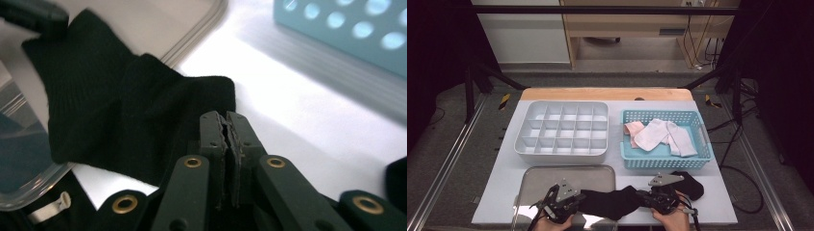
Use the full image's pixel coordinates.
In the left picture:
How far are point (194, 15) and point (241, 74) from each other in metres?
0.075

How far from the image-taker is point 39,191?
13.2 cm

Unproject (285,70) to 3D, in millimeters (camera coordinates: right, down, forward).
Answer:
(55, -30, 138)

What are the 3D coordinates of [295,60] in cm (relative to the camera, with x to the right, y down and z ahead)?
(6.2, -3.6, 13.9)

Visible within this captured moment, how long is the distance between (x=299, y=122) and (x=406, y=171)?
5.2 centimetres

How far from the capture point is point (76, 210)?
12.6 centimetres

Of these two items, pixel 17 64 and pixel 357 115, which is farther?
pixel 17 64

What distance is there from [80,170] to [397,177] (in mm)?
171

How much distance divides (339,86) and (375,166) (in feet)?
0.157

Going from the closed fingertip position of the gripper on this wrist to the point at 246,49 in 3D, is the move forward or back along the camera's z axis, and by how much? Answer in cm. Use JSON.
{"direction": "forward", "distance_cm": 4.0}

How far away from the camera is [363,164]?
10.4 centimetres

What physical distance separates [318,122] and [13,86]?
24.4 cm

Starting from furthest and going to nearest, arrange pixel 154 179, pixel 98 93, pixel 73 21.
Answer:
pixel 73 21 > pixel 98 93 > pixel 154 179

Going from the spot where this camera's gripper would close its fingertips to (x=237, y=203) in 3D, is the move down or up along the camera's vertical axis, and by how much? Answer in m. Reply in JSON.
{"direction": "down", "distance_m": 0.026}

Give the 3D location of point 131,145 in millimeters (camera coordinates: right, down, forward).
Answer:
(-38, 16, 113)

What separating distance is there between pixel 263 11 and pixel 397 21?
8.8 centimetres

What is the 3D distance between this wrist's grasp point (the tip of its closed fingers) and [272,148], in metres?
0.033

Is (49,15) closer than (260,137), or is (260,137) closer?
(260,137)

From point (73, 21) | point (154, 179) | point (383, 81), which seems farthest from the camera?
point (73, 21)

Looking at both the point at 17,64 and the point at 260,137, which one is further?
the point at 17,64

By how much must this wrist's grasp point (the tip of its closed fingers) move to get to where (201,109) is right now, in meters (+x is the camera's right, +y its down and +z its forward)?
(-0.010, -0.010, 0.001)

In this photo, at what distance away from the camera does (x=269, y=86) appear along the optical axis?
5.32 inches

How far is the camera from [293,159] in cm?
11.2

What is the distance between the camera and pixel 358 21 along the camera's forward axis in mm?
111

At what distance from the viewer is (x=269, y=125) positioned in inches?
4.86

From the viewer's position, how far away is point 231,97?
0.117 m

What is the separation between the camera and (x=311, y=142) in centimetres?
11.4
